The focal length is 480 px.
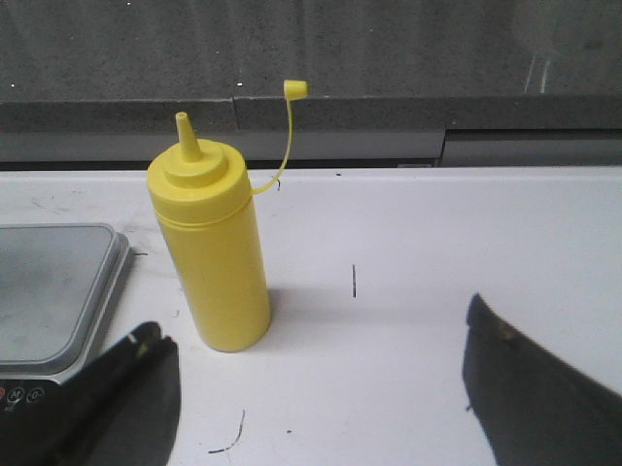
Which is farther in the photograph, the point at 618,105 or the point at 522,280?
the point at 618,105

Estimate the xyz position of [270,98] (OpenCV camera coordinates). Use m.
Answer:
(-0.038, -0.127, 0.494)

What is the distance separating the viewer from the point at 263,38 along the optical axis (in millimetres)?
604

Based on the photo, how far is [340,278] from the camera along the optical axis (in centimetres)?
44.0

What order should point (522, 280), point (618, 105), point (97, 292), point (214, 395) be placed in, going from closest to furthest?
point (214, 395) → point (97, 292) → point (522, 280) → point (618, 105)

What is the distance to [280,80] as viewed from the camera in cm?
52.1

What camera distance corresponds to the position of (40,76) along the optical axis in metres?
0.546

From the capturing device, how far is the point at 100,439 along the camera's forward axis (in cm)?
8.0

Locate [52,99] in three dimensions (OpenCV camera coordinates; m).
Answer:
(-0.267, -0.128, 0.506)

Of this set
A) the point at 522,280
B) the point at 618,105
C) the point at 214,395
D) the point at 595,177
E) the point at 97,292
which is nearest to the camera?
the point at 214,395

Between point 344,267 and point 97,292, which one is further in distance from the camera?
point 344,267

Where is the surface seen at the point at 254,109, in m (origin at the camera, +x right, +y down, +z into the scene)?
(-0.056, -0.118, 0.502)

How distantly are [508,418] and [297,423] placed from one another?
277 millimetres

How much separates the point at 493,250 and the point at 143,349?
0.416 m

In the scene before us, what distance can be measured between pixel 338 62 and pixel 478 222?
23.7 cm

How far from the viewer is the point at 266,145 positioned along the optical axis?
551mm

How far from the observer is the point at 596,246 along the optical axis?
457mm

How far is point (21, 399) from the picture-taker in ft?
1.127

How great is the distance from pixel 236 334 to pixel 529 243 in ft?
0.953

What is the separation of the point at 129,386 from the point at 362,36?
58.1 centimetres

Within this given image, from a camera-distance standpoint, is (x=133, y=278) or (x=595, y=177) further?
(x=595, y=177)

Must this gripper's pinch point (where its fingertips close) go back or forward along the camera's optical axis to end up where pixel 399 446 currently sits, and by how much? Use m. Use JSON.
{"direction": "forward", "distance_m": 0.214}

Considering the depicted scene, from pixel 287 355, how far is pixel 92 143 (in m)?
0.347

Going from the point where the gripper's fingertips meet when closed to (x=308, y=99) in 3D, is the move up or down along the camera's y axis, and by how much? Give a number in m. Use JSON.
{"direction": "up", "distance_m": 0.157}

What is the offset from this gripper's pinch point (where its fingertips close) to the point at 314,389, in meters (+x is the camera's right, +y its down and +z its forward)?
(0.002, 0.095, 0.246)

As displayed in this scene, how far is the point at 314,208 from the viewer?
1.672ft

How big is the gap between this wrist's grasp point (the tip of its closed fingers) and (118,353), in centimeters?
4.6
